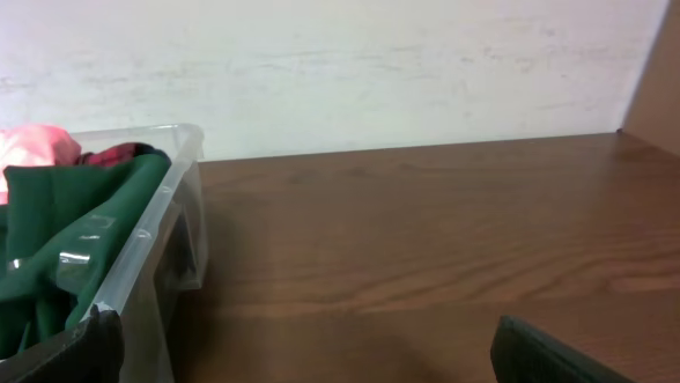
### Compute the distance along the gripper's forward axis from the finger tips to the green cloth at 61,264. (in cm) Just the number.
8.3

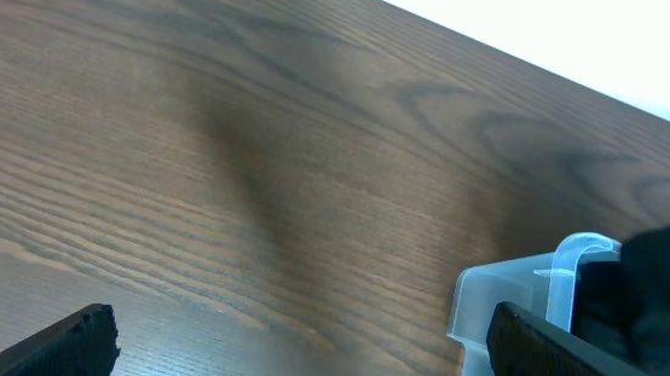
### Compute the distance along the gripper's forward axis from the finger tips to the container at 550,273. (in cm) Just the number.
12.3

